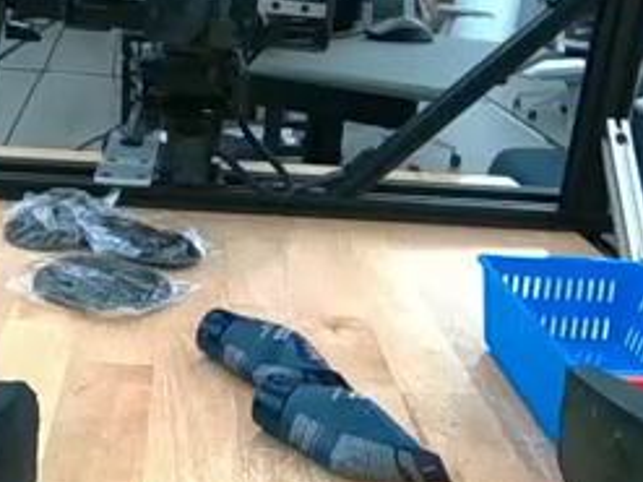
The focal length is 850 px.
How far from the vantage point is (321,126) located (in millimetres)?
1220

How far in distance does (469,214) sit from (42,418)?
46.1 cm

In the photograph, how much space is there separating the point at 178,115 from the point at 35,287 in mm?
232

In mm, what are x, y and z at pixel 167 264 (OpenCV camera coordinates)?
(-114, 17, 612)

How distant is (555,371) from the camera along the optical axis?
43.5 centimetres

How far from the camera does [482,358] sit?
0.528 m

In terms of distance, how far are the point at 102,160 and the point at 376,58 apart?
633 millimetres

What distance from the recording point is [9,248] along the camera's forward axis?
60.6cm

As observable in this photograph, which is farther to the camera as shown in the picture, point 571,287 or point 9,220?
point 9,220

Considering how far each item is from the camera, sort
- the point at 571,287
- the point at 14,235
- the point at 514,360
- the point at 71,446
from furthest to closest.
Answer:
the point at 14,235 → the point at 571,287 → the point at 514,360 → the point at 71,446

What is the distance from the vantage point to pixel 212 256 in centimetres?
63.9

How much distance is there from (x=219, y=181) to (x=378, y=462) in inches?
16.79

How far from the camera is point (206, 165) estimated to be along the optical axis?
743 millimetres

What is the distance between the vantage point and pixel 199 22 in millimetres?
514

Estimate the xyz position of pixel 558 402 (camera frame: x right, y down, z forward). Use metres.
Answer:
(0.116, 0.080, 0.435)

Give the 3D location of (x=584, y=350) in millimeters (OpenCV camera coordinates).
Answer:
(162, 68, 550)

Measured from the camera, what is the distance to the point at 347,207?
75.2 cm

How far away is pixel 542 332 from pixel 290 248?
0.872 feet

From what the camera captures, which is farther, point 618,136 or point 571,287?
point 618,136

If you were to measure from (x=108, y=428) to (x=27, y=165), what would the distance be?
41.3 centimetres

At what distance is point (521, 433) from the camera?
45.2cm

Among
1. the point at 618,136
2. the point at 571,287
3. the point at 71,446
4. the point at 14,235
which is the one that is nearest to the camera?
the point at 71,446

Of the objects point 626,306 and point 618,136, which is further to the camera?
point 618,136
